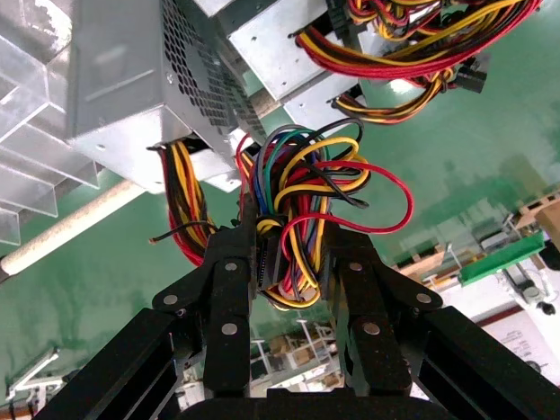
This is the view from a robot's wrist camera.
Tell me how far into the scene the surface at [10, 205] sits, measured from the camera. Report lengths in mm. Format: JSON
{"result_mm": 487}
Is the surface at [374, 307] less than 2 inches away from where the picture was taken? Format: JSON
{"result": false}
